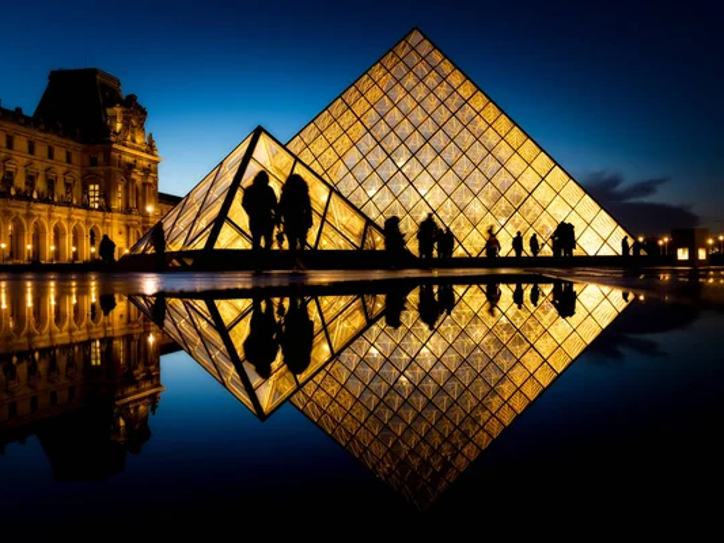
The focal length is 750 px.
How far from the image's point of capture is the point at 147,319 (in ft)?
24.8

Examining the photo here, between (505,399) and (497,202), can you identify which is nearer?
(505,399)

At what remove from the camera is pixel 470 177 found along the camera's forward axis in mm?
37130

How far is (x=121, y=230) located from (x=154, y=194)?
711cm

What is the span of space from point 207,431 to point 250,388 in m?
0.89

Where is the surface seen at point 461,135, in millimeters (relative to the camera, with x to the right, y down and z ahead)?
(5048, -6950, 38223)

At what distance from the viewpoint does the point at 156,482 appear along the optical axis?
2.05 meters

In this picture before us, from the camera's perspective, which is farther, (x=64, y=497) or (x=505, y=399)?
(x=505, y=399)

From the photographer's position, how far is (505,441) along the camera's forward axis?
2481 millimetres

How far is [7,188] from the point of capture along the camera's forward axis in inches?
2209

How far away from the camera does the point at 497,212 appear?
3657 centimetres

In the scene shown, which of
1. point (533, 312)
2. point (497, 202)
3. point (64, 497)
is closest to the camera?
point (64, 497)

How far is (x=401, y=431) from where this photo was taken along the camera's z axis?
8.99ft

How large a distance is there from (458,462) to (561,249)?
104 ft

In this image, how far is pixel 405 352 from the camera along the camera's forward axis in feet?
16.1

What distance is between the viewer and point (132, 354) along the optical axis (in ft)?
16.1

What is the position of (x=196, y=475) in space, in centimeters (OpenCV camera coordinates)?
(-47, 57, 211)

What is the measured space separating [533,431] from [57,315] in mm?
7021

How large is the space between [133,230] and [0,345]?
69796mm

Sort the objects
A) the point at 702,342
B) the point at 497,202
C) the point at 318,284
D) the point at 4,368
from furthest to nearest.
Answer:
the point at 497,202
the point at 318,284
the point at 702,342
the point at 4,368

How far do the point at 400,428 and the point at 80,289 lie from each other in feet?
46.2

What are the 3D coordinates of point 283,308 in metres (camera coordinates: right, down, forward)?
(-0.95, 0.45, 9.01)

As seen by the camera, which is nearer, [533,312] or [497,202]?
[533,312]
